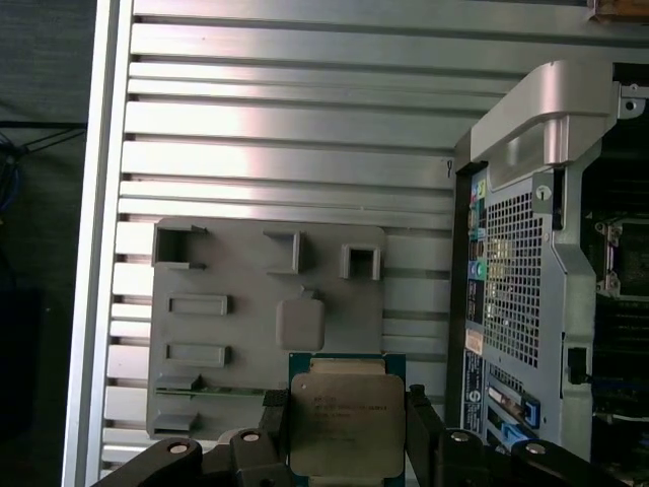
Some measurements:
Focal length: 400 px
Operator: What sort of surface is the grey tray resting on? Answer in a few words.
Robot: A ribbed metal tabletop
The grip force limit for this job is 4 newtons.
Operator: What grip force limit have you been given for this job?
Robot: The grip force limit is 4 newtons.
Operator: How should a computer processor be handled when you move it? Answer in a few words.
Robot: Gently, by its edges
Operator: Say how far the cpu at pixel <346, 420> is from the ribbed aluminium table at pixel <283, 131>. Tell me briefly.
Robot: Roughly 30.7 cm.
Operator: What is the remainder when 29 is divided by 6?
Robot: The remainder is 5.
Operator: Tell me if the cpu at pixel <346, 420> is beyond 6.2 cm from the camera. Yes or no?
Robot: yes
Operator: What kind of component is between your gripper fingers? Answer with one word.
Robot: Processor
